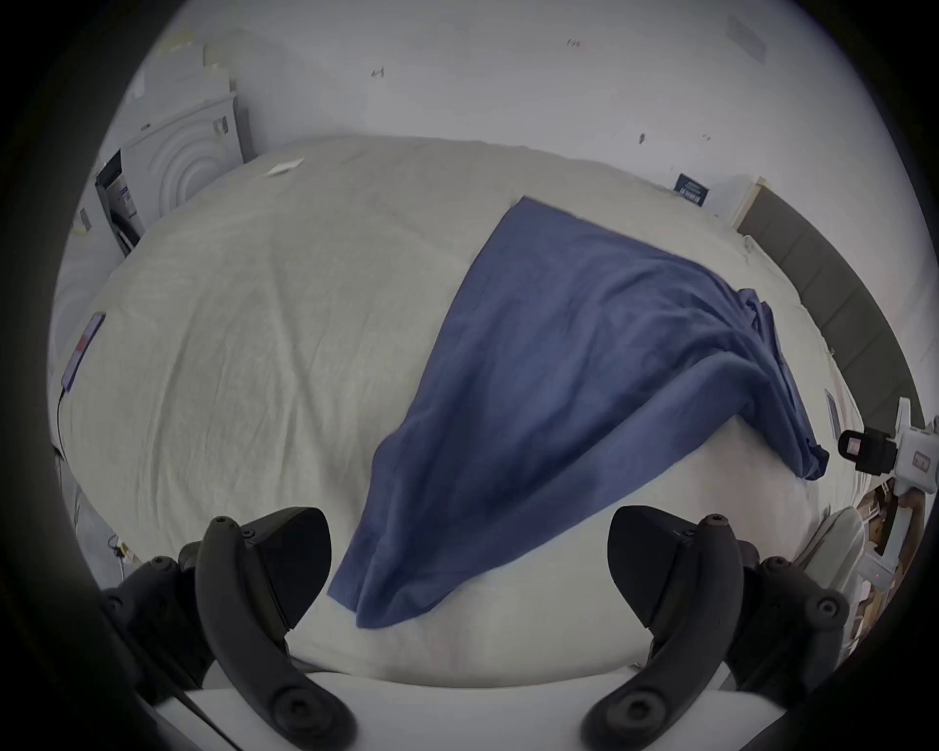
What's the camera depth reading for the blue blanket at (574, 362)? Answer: Looks like 21.5 centimetres.
